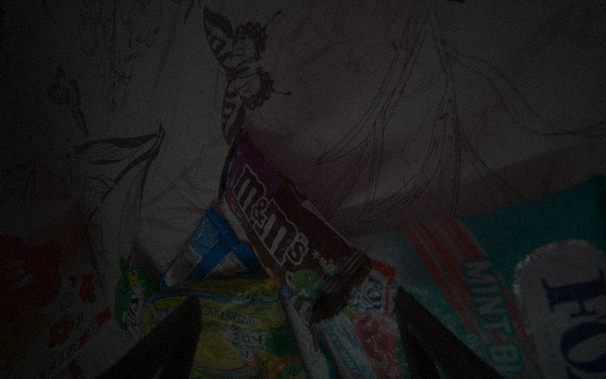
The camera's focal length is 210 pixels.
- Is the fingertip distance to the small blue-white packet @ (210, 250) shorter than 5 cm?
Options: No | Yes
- No
